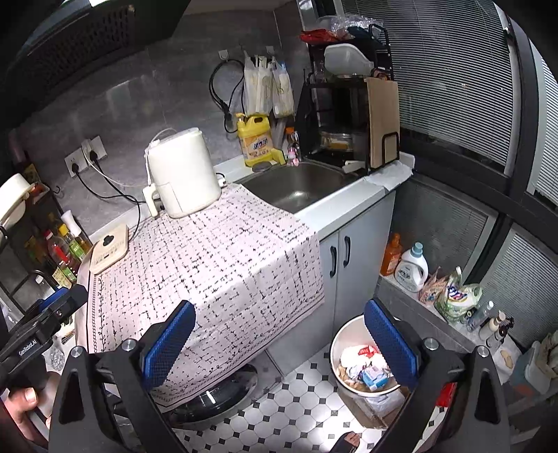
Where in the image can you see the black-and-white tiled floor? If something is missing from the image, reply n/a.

(279, 411)

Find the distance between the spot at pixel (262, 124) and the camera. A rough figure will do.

It's about 32 in away.

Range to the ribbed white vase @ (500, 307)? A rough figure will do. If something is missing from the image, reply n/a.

n/a

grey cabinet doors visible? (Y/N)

Y

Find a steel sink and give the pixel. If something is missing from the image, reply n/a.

(296, 184)

